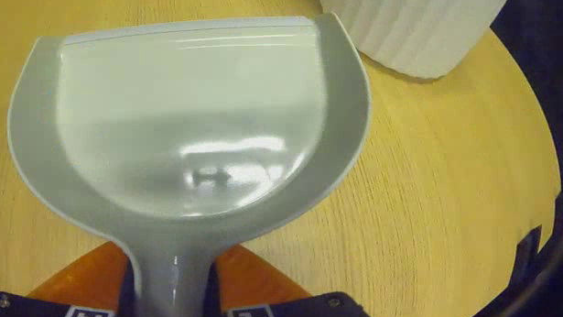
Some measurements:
[request] Taking point (222, 211) as the closer one, how much farther is point (263, 4)? Roughly is fine.
[reply] 5 inches
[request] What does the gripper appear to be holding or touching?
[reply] It appears to have the narrow handle end of a grey, scoop-shaped object between its orange fingers.
[request] So how far away from us is the grey dustpan located at (188, 129) in this picture? Roughly is fine.
[reply] 6 inches
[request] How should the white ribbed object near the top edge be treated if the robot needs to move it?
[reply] It should be gripped gently and kept upright, in case it has something inside.
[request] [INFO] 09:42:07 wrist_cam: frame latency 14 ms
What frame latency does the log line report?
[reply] The log line reports a frame latency of 14 ms.
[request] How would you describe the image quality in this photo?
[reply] The photo is a bit soft and grainy, with bright reflections on the shiny plastic.
